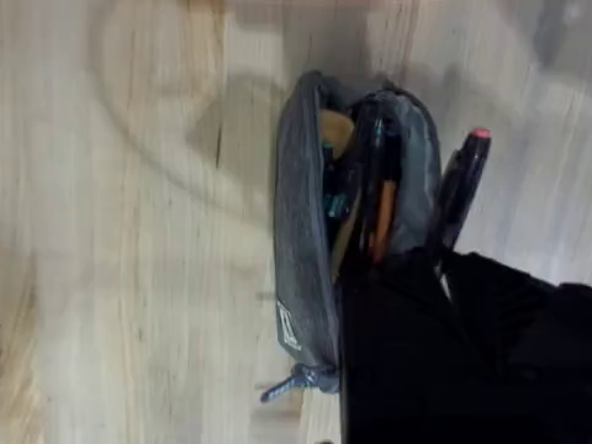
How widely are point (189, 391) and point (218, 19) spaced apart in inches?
12.23

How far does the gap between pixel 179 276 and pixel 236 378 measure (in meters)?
0.109

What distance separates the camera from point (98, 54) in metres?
0.328

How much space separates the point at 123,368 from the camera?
401 mm

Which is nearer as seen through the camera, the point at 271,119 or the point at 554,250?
the point at 271,119

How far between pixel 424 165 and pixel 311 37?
13.1 cm

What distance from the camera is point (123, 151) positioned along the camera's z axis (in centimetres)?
34.7

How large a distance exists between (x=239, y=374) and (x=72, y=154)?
0.745 ft

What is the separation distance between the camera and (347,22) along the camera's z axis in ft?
1.063

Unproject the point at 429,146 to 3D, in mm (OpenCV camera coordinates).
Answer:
(82, -46, 269)

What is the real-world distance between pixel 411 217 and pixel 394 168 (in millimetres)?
46

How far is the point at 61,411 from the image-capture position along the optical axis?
412 millimetres

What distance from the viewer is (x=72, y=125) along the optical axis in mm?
341

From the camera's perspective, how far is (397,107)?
0.296 metres

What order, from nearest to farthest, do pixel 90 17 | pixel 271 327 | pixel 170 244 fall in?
pixel 90 17 < pixel 170 244 < pixel 271 327

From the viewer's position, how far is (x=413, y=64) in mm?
333

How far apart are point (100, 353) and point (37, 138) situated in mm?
182

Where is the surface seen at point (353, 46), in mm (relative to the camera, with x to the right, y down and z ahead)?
(42, -129, 329)

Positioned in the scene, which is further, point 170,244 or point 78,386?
point 78,386

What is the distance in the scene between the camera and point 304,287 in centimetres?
29.7

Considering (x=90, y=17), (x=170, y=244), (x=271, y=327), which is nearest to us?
(x=90, y=17)

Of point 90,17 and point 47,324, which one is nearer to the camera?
point 90,17

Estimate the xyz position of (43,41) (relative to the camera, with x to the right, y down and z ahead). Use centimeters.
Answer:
(-17.3, -12.4, 32.5)
